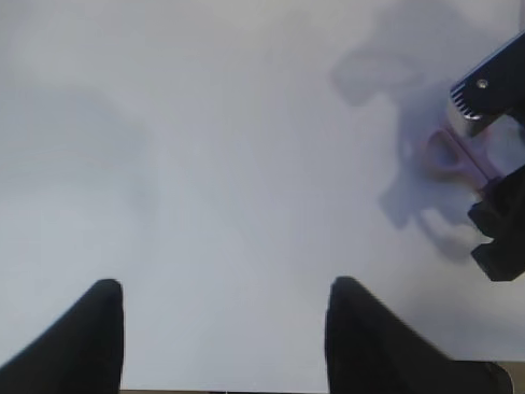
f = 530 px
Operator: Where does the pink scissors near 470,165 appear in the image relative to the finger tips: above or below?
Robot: above
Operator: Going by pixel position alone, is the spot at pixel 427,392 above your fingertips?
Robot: no
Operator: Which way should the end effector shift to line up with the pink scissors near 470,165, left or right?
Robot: right
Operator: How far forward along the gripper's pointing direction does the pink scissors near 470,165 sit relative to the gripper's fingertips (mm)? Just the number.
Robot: 260
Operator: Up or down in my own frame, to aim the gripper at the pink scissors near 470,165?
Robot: down
